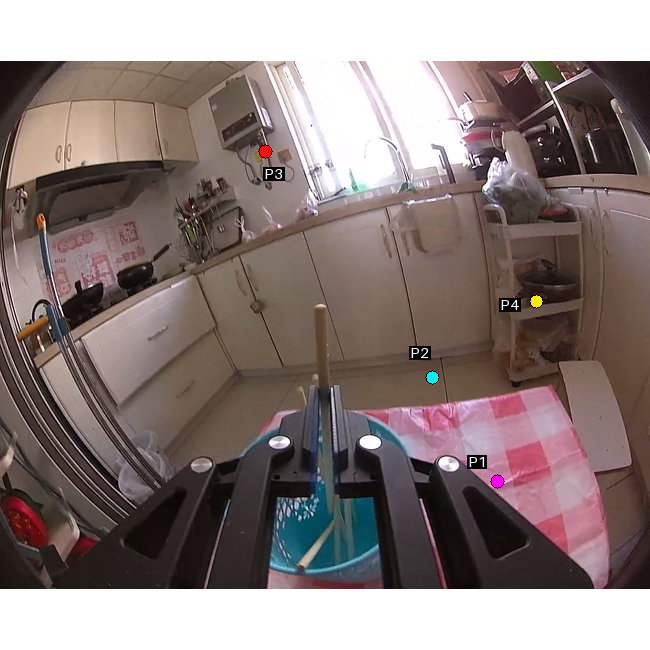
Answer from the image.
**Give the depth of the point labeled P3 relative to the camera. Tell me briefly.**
The point labeled P3 sits 52.1 inches from the camera.

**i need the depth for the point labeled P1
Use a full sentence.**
In camera coordinates, the point labeled P1 has a depth of 7.9 inches.

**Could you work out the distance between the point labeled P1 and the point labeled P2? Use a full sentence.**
The straight-line distance between the point labeled P1 and the point labeled P2 is 34.7 inches.

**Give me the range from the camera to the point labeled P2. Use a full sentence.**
The range from the camera to the point labeled P2 is 40.8 inches.

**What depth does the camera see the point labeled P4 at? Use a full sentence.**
From the viewpoint of this photo, the point labeled P4 is 24.8 inches away.

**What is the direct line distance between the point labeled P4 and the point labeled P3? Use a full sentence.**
The distance from the point labeled P4 to the point labeled P3 is 68.2 inches.

